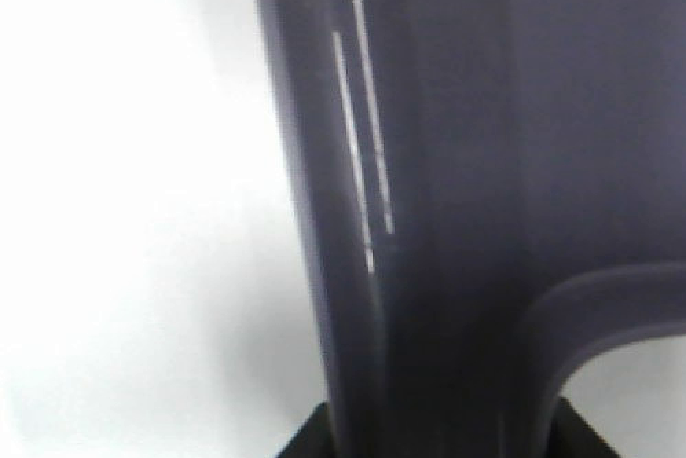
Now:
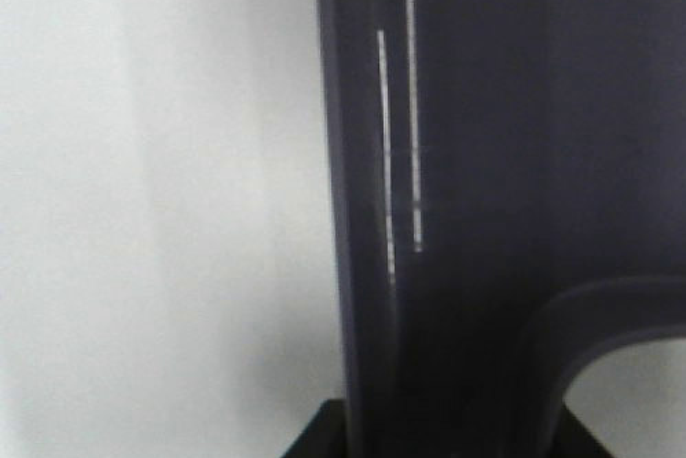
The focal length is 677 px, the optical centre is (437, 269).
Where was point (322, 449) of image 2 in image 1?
on the gripper
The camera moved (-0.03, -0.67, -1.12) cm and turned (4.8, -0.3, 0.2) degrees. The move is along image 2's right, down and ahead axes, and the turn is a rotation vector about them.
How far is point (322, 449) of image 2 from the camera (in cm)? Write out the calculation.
Same point in image 1: it moves with the camera, so can't triangulate
Depth ≈ 9.8 cm
